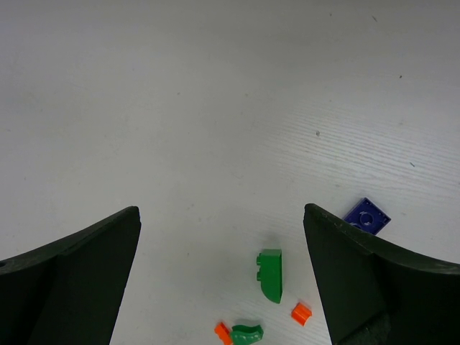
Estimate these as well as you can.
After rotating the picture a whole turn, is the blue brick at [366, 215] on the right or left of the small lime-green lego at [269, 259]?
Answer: right
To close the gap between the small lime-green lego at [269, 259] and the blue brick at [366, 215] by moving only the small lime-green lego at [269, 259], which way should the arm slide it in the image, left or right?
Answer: right
